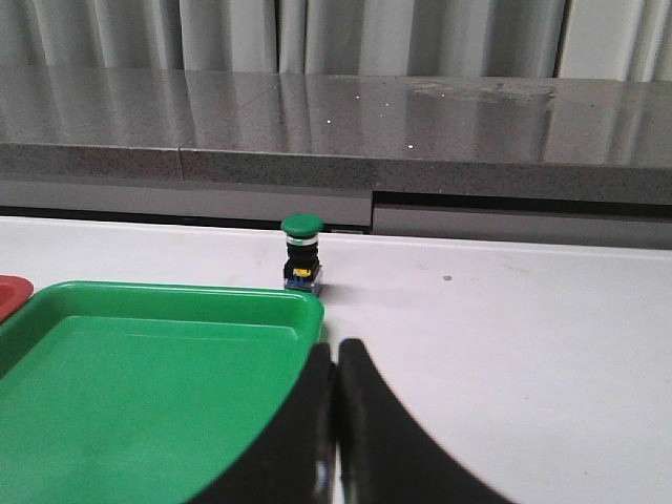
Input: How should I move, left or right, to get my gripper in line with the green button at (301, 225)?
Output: left
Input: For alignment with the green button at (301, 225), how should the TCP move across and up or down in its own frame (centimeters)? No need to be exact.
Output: left: 3 cm, down: 8 cm
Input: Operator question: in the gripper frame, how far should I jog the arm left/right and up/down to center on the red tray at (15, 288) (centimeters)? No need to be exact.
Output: left: 27 cm, down: 12 cm
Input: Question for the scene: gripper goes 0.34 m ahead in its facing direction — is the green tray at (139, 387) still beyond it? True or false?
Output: false
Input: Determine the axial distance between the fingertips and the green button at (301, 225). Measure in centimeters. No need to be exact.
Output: 33 cm
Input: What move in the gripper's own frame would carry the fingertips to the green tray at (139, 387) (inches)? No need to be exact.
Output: left: 6 in, down: 6 in, forward: 9 in
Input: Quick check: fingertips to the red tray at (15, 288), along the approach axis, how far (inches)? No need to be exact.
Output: 12 in
